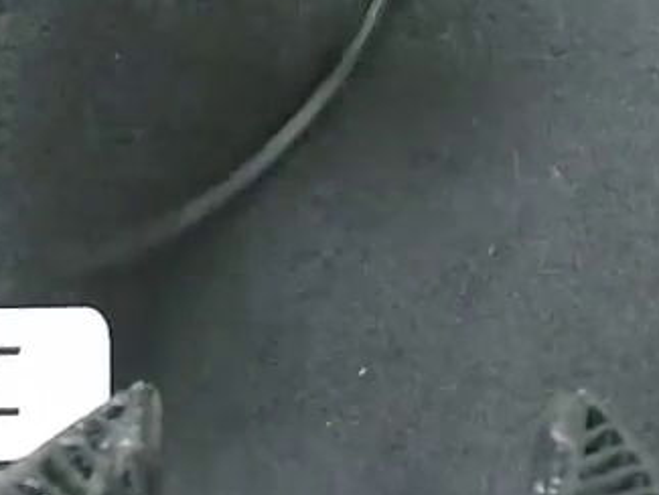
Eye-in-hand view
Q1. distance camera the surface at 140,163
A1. ~20.6 cm

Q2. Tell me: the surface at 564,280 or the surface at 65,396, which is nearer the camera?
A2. The surface at 65,396

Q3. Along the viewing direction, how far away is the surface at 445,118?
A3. ~22.1 cm

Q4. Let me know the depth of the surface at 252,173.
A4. ~21.0 cm

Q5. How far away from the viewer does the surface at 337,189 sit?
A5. ~21.2 cm

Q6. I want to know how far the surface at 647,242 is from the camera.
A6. ~22.1 cm

